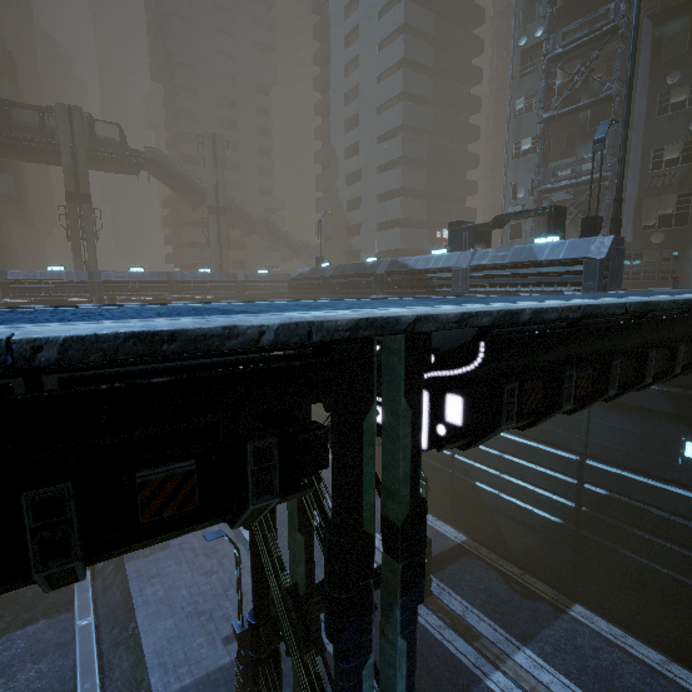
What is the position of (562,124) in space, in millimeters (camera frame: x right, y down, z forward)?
(15582, -16010, 30246)

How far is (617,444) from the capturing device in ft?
47.8

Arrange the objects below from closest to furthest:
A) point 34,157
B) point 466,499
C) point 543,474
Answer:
point 543,474
point 466,499
point 34,157

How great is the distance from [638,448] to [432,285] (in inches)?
443

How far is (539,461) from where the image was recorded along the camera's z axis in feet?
54.8

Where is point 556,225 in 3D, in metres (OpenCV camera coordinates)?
(9.48, -5.43, 18.82)

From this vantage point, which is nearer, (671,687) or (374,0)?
(671,687)

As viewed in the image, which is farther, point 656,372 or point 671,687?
point 671,687

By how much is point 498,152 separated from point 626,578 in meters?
66.9

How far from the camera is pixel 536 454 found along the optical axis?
16.8 metres

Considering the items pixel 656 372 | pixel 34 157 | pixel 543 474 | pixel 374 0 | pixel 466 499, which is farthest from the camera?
pixel 374 0

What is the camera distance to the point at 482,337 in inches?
171

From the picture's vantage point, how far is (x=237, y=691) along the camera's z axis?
11.8m

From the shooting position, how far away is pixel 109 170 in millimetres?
45171

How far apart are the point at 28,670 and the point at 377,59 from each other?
53096 mm

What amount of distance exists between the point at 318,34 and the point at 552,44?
36.1 m

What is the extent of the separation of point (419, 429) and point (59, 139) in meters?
48.5

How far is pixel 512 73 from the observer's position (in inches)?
1221

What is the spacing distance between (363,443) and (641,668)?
16172mm

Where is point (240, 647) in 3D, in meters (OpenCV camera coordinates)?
(-3.10, 8.85, 11.39)

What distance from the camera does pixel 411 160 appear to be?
43.1 meters

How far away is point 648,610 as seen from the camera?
1416 cm

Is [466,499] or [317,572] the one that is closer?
[317,572]
